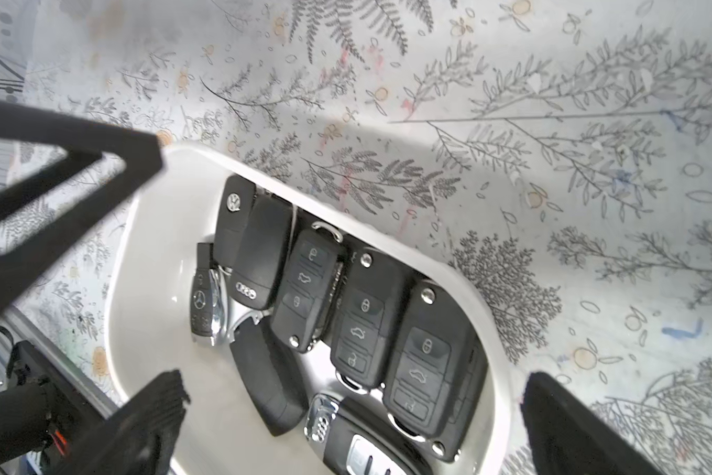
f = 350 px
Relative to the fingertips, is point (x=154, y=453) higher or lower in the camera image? lower
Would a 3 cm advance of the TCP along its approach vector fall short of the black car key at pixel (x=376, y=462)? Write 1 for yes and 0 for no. 1
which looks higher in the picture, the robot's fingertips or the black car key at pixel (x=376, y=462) the robot's fingertips
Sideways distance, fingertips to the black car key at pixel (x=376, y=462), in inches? 0.5 in to the right
